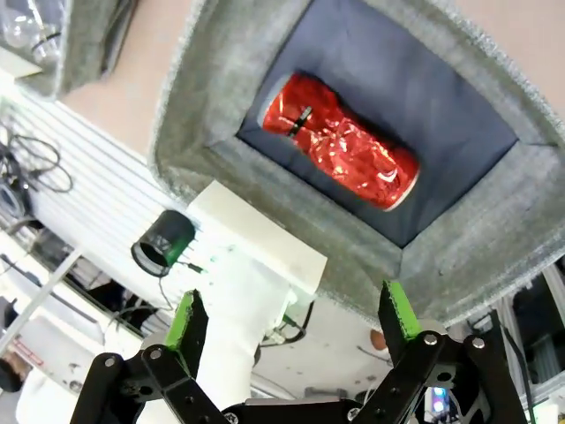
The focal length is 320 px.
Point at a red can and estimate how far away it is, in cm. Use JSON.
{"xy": [305, 112], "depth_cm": 22.6}
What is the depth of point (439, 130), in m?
0.24
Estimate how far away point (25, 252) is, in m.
0.72
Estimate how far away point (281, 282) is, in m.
0.54
